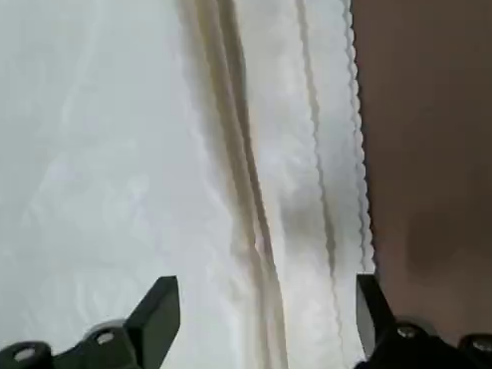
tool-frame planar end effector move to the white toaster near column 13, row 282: not in view
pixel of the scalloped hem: column 355, row 108
